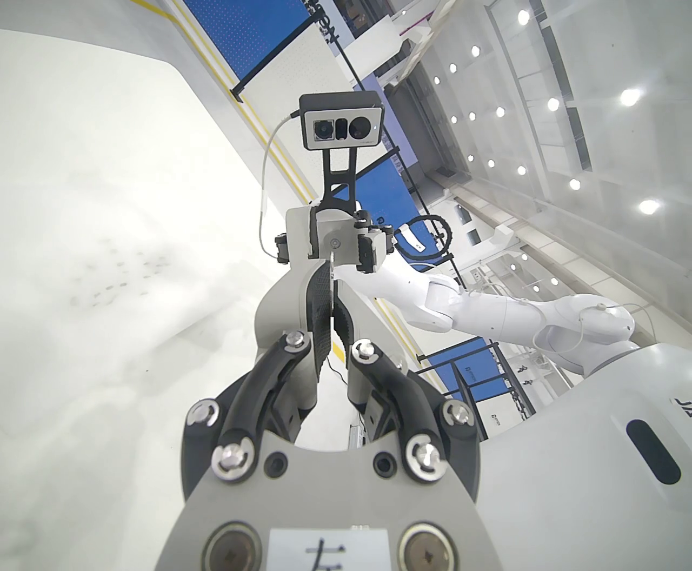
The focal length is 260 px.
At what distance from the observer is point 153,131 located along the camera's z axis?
40.1cm

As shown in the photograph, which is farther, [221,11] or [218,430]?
[221,11]

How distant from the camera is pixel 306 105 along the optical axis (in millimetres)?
196

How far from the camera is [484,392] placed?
130.31 inches

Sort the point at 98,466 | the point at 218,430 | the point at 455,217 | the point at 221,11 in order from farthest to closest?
the point at 455,217, the point at 221,11, the point at 98,466, the point at 218,430

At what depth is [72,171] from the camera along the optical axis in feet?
0.868

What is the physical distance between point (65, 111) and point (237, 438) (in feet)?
1.459

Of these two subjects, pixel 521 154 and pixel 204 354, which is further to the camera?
pixel 521 154

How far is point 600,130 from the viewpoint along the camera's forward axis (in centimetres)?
380.4

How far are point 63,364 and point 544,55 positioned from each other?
21.862 ft

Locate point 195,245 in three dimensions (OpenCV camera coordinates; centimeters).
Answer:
(-21.5, -6.1, 38.9)

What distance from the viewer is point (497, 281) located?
621.5 centimetres

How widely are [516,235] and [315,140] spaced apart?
7413 millimetres

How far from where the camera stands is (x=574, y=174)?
468.5cm

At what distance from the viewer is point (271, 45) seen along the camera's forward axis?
7.008ft

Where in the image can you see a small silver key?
[332, 266]

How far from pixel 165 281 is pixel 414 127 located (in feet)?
28.526

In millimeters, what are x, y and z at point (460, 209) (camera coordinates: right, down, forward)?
(3403, -2091, 7045)
